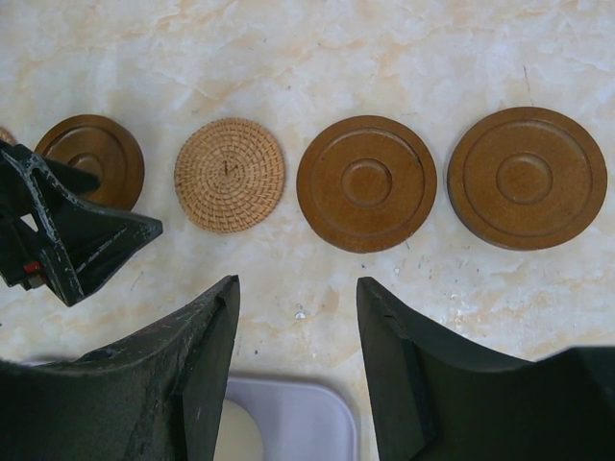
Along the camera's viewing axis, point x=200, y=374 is 94 millimeters out.
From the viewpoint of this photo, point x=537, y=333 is 273 millimeters away.
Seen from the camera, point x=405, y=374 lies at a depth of 82 millimeters.
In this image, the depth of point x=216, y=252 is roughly 316 millimeters.
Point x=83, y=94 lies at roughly 354 millimeters from the camera.
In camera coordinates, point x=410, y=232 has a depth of 286 millimeters.
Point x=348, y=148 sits 301 millimeters from the camera.
